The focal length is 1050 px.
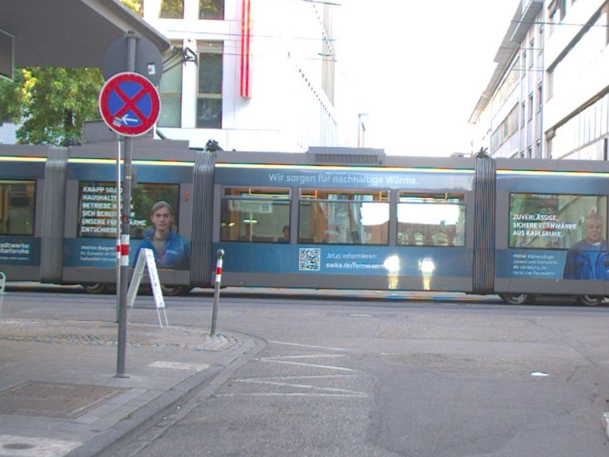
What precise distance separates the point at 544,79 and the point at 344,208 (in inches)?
1290

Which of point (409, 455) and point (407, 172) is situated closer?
point (409, 455)

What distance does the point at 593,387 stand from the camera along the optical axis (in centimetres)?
1104

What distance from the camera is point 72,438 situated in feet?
25.9

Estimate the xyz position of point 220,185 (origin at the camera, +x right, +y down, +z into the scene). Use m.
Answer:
(-1.94, -0.95, 24.90)

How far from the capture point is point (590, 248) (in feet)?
78.7

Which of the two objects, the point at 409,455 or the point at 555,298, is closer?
the point at 409,455

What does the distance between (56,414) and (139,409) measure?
0.76m

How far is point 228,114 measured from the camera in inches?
1401

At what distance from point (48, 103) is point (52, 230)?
6.28 metres

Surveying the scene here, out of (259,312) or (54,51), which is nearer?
(54,51)

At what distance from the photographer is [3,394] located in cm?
955

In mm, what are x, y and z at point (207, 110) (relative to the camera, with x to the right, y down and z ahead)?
(-3240, -3807, 36216)

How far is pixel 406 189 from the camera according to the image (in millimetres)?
24385

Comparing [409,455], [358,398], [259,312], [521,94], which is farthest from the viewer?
[521,94]

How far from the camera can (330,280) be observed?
80.4 ft

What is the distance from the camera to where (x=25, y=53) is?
1364cm

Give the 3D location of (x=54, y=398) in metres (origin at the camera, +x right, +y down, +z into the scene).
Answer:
(-2.18, 1.42, 9.58)

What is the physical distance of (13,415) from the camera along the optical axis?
8.55 m

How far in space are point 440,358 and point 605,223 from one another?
11.9 metres

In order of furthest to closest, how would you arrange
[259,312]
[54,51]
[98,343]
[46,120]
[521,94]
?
[521,94]
[46,120]
[259,312]
[98,343]
[54,51]

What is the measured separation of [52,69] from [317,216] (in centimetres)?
1057

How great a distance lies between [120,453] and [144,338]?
7571 millimetres
